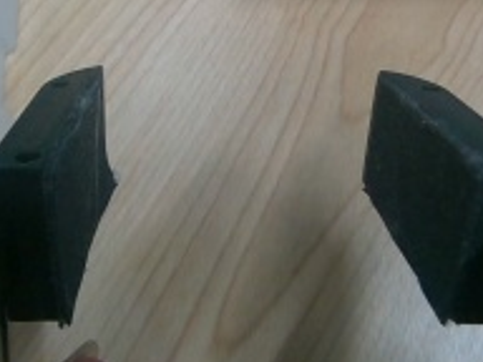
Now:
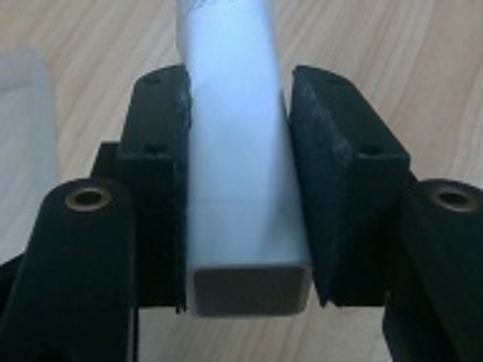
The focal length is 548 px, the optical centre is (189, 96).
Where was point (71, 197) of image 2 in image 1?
on the gripper
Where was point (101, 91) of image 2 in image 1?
out of view
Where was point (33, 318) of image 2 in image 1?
on the gripper
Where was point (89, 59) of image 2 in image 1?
out of view
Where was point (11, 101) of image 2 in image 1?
out of view
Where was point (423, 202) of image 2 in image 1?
on the gripper
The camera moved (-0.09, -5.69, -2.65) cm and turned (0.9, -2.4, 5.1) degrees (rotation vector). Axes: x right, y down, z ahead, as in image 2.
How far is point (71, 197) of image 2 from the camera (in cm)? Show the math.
In image 1: it moves with the camera, so can't triangulate
Depth by eye: about 7.4 cm
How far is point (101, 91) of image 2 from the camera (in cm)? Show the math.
In image 1: out of view, so can't triangulate
Depth by eye: about 21.1 cm
